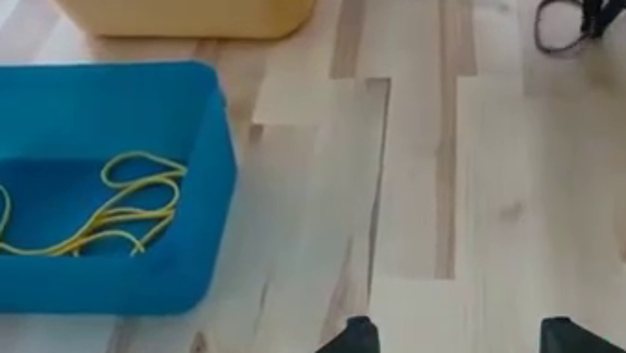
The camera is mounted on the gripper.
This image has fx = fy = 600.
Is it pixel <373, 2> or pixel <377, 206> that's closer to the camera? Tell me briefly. pixel <377, 206>
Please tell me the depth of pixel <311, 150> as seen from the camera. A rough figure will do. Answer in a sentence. Pixel <311, 150> sits about 38 cm away.
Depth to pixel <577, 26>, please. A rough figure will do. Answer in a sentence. The camera is 41 cm from pixel <577, 26>.
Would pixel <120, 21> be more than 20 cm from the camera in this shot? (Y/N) Y
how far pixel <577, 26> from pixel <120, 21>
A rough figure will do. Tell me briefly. approx 32 cm
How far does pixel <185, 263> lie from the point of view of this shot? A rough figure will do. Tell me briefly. Around 29 cm.
